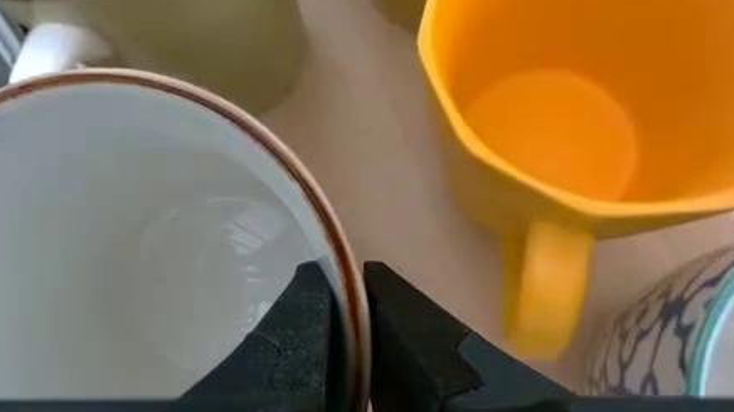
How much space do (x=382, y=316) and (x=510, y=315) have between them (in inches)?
2.37

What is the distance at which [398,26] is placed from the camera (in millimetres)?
239

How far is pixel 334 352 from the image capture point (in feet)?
0.290

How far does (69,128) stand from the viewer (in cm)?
10.0

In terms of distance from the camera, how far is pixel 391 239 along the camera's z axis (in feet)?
0.719

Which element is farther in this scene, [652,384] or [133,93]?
[652,384]

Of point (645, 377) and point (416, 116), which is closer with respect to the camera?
point (645, 377)

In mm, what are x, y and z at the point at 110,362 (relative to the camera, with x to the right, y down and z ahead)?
(-64, 39, 131)

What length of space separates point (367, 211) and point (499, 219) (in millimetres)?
78

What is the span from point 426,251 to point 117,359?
0.398ft

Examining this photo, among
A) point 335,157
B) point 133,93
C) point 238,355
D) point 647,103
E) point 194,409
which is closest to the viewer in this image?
point 194,409

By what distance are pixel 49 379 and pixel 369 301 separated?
0.082 meters

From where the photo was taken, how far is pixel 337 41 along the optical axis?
0.242m

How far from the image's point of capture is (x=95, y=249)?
0.416ft

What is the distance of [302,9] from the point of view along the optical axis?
24.7 centimetres

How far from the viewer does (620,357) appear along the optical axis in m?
0.144

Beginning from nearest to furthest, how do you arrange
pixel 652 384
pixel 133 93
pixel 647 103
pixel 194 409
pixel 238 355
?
pixel 194 409
pixel 238 355
pixel 133 93
pixel 652 384
pixel 647 103

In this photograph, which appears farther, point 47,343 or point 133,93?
point 47,343

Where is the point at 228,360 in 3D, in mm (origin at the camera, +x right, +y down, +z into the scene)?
(-17, 19, 66)

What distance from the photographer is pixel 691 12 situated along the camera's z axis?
158 mm

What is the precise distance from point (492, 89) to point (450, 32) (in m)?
0.070

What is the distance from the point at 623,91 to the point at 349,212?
0.108 meters

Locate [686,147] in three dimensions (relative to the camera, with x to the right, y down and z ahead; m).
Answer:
(0.094, -0.018, 0.175)
